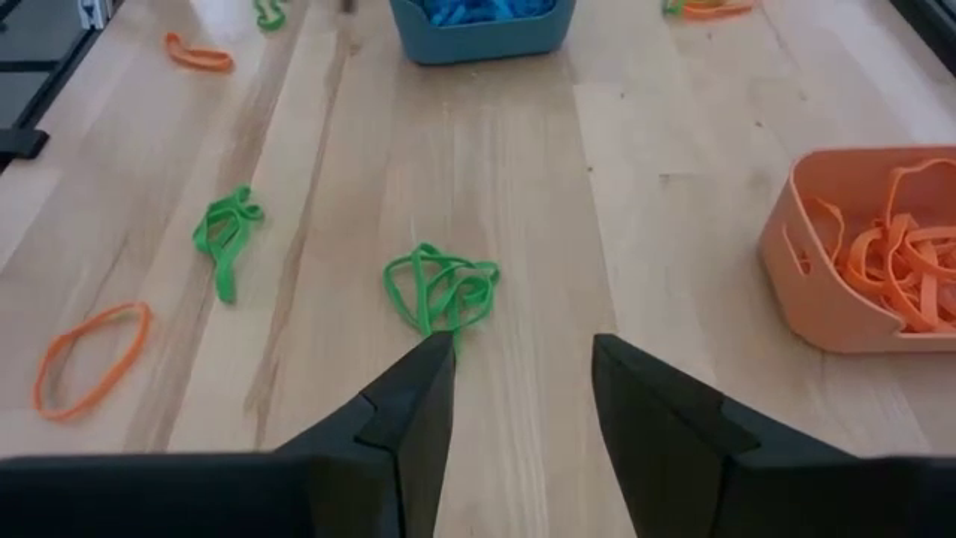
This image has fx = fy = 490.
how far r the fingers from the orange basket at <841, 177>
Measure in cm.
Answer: Around 25.4 centimetres.
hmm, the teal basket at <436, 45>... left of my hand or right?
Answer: Left.
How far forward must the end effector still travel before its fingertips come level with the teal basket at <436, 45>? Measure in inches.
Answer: Around 12.6 inches.
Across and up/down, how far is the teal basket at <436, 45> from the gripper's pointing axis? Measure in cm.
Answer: Left 4.5 centimetres / up 8.7 centimetres.
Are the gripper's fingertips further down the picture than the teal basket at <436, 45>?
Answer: Yes.
